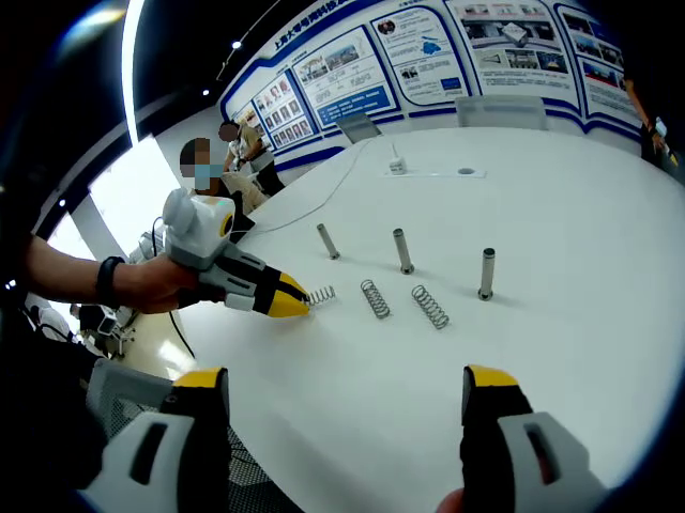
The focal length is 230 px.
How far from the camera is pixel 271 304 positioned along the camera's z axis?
23.3 cm

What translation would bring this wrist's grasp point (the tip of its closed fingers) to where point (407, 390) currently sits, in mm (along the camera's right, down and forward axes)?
(46, 44, 38)

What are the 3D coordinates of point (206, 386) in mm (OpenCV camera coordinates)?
(-65, 56, 78)

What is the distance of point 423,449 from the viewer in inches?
4.68

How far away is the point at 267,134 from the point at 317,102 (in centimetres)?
136.3

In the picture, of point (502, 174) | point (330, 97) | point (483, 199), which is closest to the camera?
point (483, 199)

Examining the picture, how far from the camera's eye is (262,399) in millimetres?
199

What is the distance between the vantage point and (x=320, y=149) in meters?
2.858

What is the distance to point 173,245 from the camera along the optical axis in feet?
0.582

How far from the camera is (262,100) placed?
2.684 m

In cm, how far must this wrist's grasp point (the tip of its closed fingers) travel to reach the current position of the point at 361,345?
9.3

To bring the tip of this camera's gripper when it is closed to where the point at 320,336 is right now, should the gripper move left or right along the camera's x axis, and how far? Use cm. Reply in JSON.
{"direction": "left", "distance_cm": 3.4}

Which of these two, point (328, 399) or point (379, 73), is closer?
point (328, 399)

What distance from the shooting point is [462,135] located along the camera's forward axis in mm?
667

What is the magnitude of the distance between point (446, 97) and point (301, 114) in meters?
1.950

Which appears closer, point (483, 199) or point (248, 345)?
point (248, 345)

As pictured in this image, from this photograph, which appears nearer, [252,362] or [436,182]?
[252,362]

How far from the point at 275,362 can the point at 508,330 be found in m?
0.247

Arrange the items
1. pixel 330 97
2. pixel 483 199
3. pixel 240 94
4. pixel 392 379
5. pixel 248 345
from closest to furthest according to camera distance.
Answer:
pixel 392 379 < pixel 248 345 < pixel 483 199 < pixel 330 97 < pixel 240 94

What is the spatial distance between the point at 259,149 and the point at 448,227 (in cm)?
241.4

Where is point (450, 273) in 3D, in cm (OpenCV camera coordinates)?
(11.9, 1.0, 24.1)

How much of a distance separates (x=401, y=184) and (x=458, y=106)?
27.71 inches

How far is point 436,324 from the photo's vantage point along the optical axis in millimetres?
200

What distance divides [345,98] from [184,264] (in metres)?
2.666

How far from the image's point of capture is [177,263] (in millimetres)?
190

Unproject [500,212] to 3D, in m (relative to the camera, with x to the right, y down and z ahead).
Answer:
(0.237, -0.082, 0.284)

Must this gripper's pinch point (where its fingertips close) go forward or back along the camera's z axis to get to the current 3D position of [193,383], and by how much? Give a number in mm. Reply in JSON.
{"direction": "back", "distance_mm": 48}
